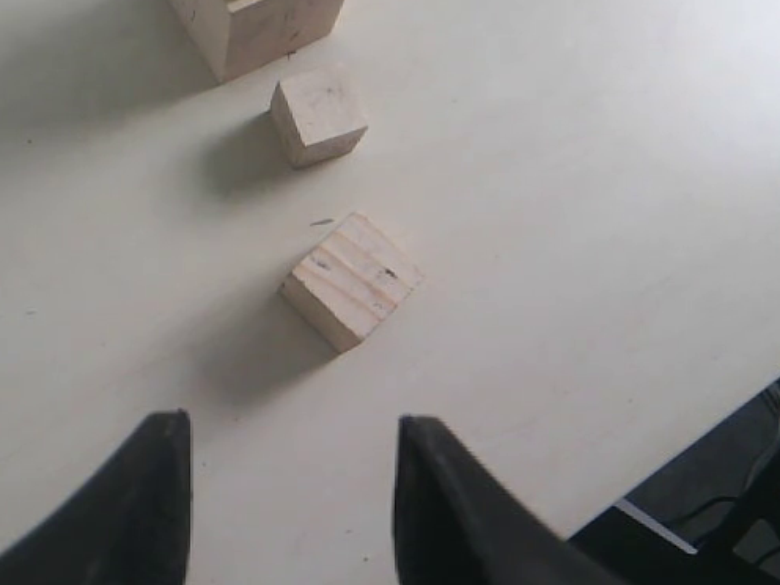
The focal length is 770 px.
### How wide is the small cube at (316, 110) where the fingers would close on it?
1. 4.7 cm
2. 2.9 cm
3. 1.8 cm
1.

